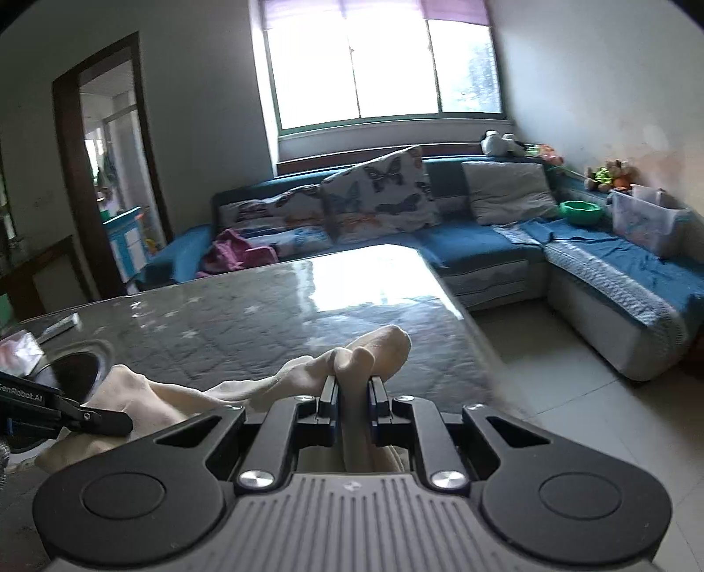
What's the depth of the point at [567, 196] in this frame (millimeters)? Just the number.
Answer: 1749
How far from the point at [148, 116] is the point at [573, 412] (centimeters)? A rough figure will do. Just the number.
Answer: 278
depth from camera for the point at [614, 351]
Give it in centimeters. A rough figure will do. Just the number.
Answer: 101
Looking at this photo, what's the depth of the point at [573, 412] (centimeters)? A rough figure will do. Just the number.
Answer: 93
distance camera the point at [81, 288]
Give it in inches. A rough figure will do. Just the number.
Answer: 80
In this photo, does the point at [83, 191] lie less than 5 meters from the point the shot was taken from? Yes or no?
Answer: yes
